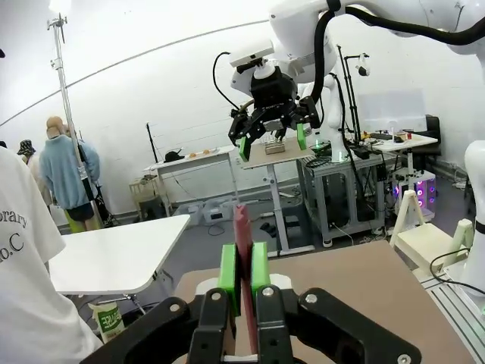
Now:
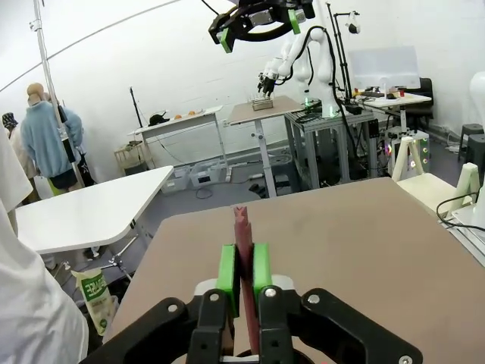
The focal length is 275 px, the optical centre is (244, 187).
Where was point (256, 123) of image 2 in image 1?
[268, 168]
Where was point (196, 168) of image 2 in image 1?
[209, 204]
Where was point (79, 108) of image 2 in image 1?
[95, 139]
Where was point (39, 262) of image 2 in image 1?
[76, 310]
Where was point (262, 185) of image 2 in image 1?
[273, 224]
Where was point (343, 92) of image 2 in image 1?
[352, 134]
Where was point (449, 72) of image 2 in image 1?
[456, 109]
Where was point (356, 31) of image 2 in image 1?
[366, 73]
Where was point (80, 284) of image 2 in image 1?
[97, 316]
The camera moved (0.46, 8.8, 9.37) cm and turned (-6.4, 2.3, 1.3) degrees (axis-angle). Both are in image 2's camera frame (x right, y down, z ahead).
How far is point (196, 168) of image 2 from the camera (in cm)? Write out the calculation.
Match in image 1: (209, 204)
Lens distortion: small
With the camera's turn undone = (209, 204) rotated by (6.4, -2.3, -1.3) degrees = (198, 174)
Disparity in y = 174 - 168 = 6 px, too small to triangulate
Depth ~ 381.3 cm
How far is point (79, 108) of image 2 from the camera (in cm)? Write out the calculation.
Match in image 1: (95, 139)
Lens distortion: too large to triangulate
Depth ~ 373.5 cm
